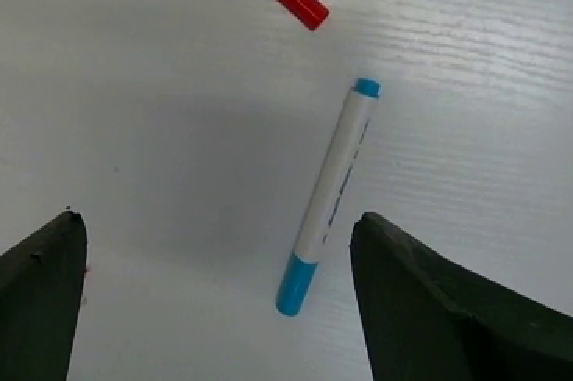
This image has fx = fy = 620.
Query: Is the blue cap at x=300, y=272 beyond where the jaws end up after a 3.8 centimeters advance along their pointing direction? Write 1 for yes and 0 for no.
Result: 1
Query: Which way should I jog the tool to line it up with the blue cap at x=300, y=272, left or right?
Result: Right.
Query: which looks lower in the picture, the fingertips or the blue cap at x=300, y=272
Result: The blue cap at x=300, y=272.
